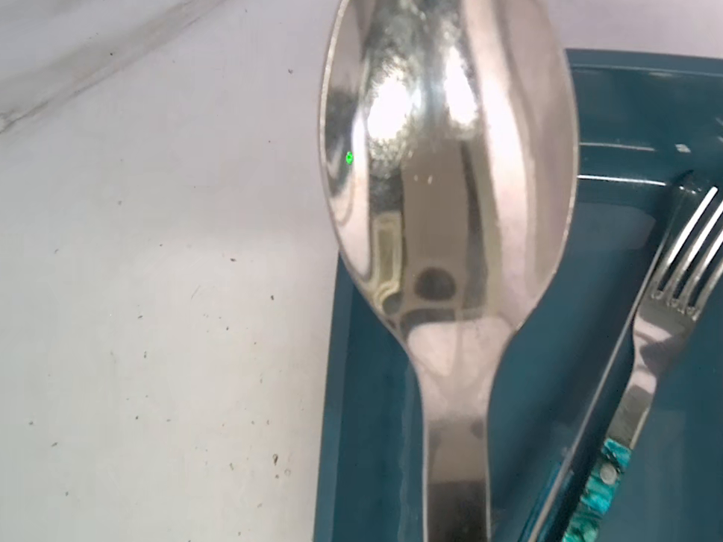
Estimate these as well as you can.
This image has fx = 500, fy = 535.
Q1. What's the distance to the surface at (x=671, y=317) from the camera position? I need it in centimeters. Digits only.
A1. 18.0

Q2. Given the surface at (x=250, y=56) and the surface at (x=575, y=350), return the one closer to the camera.
A2. surface at (x=575, y=350)

Q3. camera distance: the surface at (x=389, y=537) less than the surface at (x=47, y=157)?
A3. yes

Q4. How far is the surface at (x=671, y=317) from the surface at (x=389, y=537)? I need it in centimeters. Digits only.
A4. 14.0

Q5. What's the camera depth reading for the surface at (x=126, y=246)? I need it in centimeters. Digits only.
A5. 24.8

Q6. What distance is the surface at (x=292, y=216) from the camera at? I need it in centimeters. Digits only.
A6. 23.0

